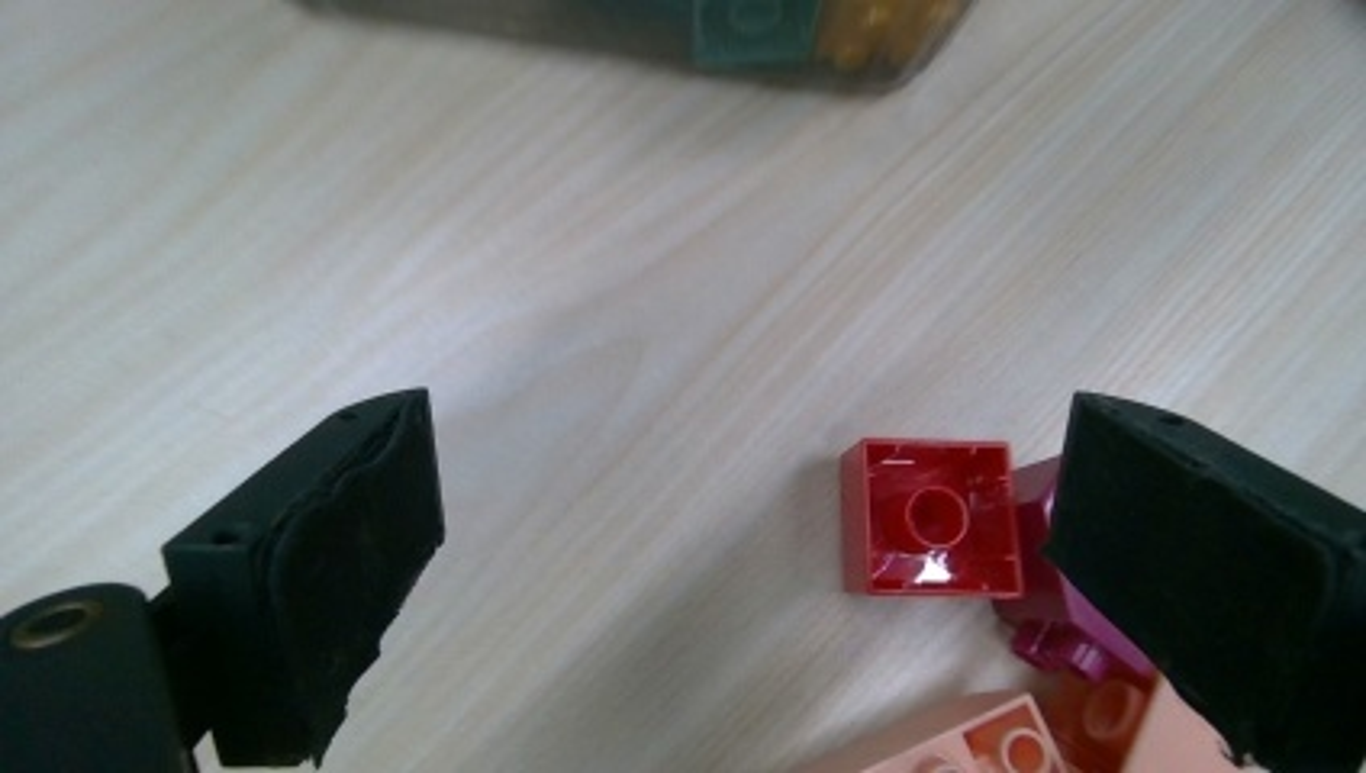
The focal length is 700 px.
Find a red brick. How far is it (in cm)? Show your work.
Location: (939, 520)
Endpoints: (932, 442), (932, 594)
Apparent span = 594 - 442 = 152 px
Real span: about 3.1 cm
Depth = focal length * real span / apparent span = 700 * 3.1 / 152 = 14.3 cm
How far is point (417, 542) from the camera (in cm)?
8.7
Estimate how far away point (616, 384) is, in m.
0.172
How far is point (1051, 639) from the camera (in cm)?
14.1
